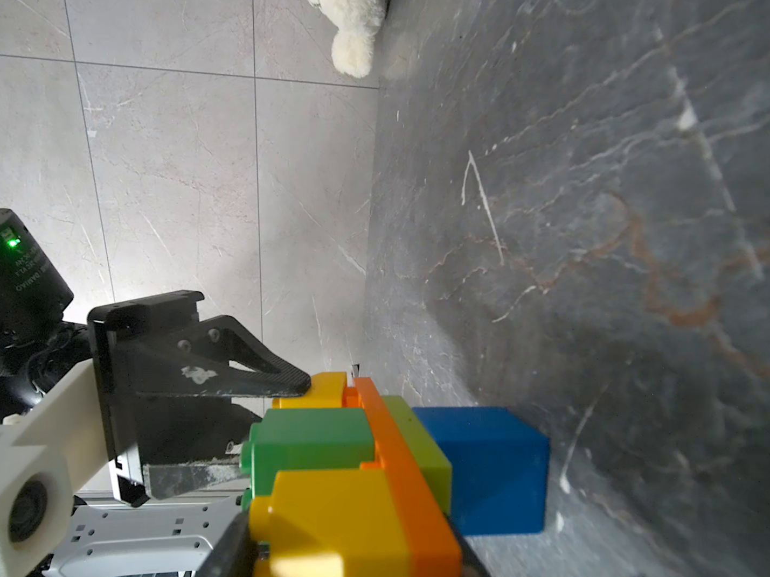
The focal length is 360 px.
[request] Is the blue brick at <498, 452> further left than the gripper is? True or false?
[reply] False.
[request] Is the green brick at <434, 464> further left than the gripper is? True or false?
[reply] False.
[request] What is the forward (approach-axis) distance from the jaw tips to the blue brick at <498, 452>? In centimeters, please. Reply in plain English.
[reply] The forward offset of the blue brick at <498, 452> from the gripper's fingertips along the gripper's pointing direction is 3.0 cm.
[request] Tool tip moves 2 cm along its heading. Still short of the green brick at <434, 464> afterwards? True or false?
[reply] False.
